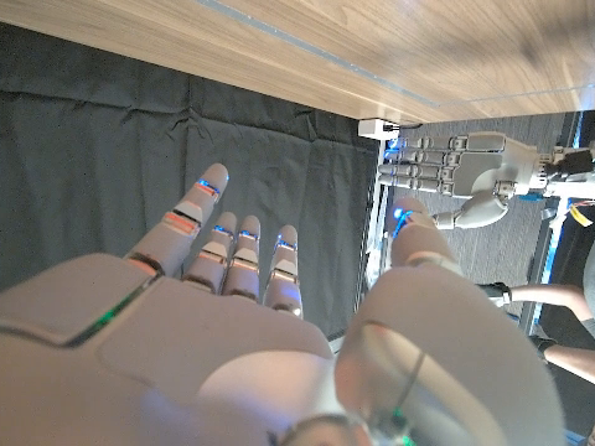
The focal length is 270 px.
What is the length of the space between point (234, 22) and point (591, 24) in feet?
1.328

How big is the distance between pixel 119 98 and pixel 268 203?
1.464 feet

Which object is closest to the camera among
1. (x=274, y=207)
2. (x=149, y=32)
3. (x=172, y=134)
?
(x=149, y=32)

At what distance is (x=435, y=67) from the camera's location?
1.487 ft

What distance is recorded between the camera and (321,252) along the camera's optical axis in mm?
1092

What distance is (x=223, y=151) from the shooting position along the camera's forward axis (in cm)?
73.1

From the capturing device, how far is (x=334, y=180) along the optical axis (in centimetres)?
102.3

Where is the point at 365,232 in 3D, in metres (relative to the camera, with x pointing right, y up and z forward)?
(0.302, -0.040, 1.236)

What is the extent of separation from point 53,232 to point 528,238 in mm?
2112

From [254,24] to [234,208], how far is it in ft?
1.663

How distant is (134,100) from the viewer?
0.575 m

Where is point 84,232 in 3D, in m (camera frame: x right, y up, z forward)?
(-0.456, -0.019, 0.581)

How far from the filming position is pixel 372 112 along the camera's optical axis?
78.8 centimetres

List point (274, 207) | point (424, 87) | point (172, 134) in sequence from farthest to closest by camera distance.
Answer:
point (274, 207) → point (172, 134) → point (424, 87)

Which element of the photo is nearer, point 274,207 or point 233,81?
point 233,81

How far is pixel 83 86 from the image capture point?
0.516m

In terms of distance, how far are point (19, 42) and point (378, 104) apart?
0.705 m

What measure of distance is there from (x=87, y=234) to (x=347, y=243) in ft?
2.954

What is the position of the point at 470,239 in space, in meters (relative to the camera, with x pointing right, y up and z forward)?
(1.119, -0.102, 1.798)

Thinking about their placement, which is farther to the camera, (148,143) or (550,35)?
(148,143)

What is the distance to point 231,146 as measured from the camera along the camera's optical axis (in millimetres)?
739

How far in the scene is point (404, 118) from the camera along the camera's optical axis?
33.28 inches

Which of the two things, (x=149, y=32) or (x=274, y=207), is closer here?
(x=149, y=32)
